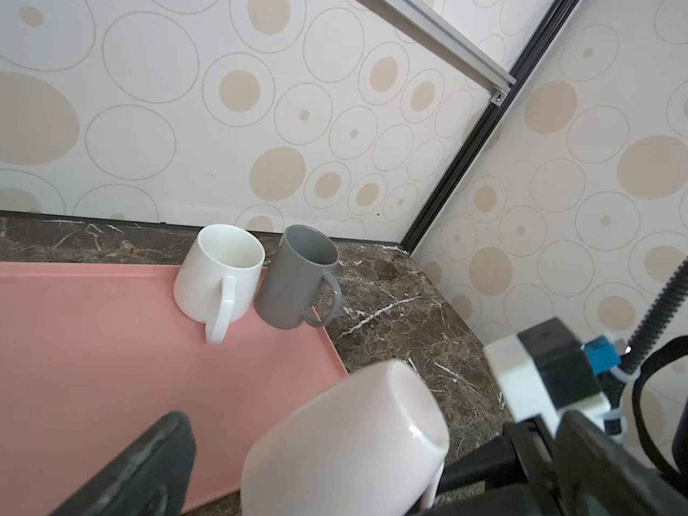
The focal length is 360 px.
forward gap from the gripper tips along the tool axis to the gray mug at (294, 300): 0.324 meters
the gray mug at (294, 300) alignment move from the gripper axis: 0.096 meters left, 0.206 meters down
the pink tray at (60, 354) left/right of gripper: left
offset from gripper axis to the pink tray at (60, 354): 0.285 meters left, 0.162 meters down
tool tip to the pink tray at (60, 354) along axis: 0.192 meters
